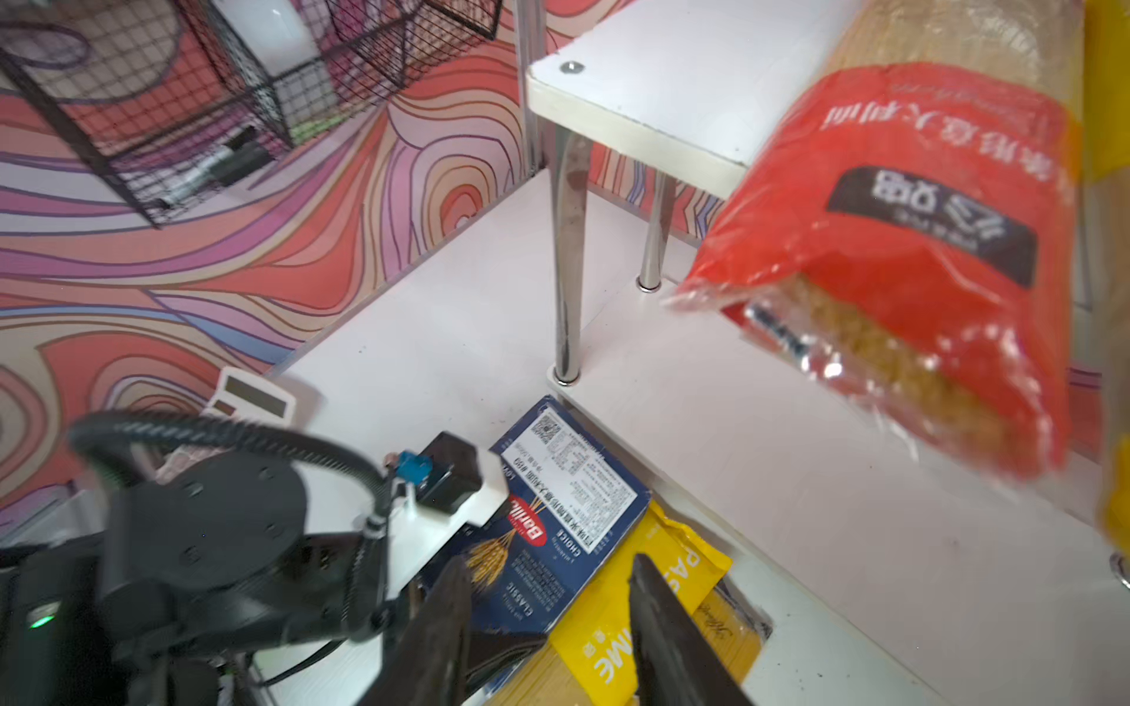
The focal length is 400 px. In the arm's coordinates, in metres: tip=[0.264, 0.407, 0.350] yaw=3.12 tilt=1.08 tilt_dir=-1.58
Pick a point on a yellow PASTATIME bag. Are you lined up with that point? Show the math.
Yellow PASTATIME bag: pixel (590, 638)
Spot straight below the gripper: (557, 631)
Offset right in the image ≈ 0.028 m
Offset up in the image ≈ -0.003 m
Image right, in the arm's axes = (cos(yaw), sin(yaw)) = (cos(3.12), sin(3.12)) = (-1.000, 0.022)
Image up, in the arm's axes = (-sin(yaw), cos(yaw)) = (-0.022, -1.000)
Move = offset right * image right + offset up * image up = 0.028 * (-1.000, 0.022) + (-0.003) * (-0.022, -1.000) = (-0.028, 0.004) m
Goal = tip + move = (0.264, 0.407) + (-0.028, 0.004) = (0.236, 0.411) m
Distance to move = sqrt((-0.028)^2 + 0.004^2) = 0.028 m
Lined up (within 0.02 m)? 0.028 >= 0.02, so no
